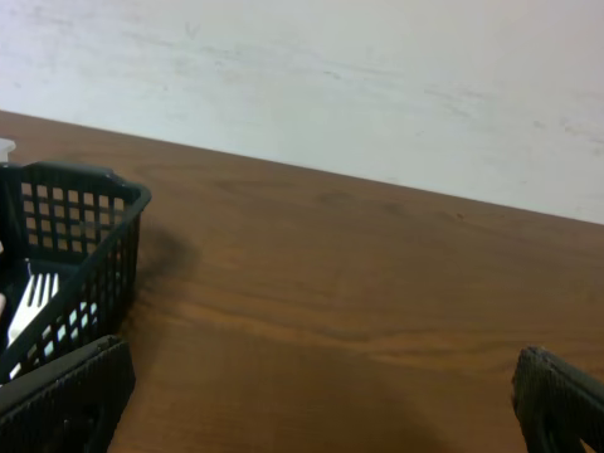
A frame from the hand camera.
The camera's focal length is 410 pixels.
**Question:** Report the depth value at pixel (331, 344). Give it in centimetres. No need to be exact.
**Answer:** approx. 33 centimetres

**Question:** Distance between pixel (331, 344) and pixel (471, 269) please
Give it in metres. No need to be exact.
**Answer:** approx. 0.21 metres

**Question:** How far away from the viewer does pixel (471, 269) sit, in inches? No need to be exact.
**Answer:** approx. 18 inches

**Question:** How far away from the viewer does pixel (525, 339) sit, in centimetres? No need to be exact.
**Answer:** approx. 37 centimetres

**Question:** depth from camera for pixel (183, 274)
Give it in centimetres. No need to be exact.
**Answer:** approx. 38 centimetres

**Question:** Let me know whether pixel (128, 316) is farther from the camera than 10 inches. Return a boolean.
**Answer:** true

